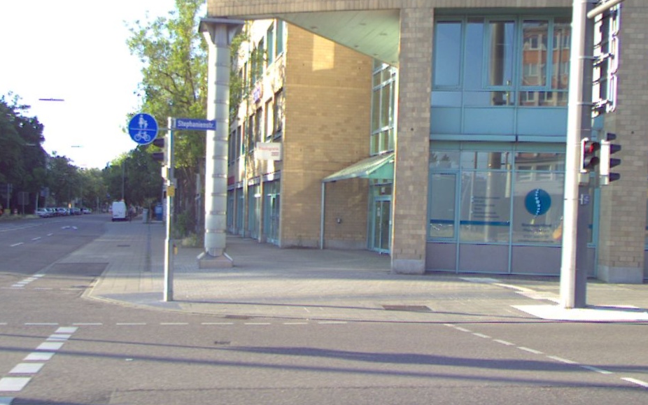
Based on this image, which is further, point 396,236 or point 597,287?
point 396,236

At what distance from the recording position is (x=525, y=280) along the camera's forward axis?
1737 centimetres

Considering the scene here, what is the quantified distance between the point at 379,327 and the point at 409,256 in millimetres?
8168

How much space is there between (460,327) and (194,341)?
4601 mm

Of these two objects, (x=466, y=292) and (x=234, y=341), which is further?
(x=466, y=292)

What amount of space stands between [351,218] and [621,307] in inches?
670

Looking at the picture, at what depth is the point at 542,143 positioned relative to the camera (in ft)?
63.0

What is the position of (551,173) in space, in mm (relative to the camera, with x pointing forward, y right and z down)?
(19211, 6030, -742)

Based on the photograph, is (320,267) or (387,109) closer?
(320,267)

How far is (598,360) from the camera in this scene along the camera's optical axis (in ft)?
27.3

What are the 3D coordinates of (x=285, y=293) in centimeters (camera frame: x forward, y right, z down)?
(1418, -82, 180)

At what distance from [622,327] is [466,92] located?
12.7 m

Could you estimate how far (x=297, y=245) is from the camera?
29.7 meters

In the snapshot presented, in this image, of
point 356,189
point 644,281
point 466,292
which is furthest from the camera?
point 356,189

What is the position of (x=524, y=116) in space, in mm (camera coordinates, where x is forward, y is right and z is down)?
(19203, 5296, -2194)

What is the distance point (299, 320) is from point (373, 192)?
1964 cm

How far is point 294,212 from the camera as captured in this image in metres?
29.6

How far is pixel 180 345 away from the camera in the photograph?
8.12 metres

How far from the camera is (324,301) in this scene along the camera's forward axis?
13371mm

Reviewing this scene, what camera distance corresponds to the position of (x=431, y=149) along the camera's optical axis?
739 inches

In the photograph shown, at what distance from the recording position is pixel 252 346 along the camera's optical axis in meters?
8.34

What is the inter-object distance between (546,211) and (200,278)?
9.43 metres

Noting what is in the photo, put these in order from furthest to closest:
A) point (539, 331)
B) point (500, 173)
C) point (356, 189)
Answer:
1. point (356, 189)
2. point (500, 173)
3. point (539, 331)
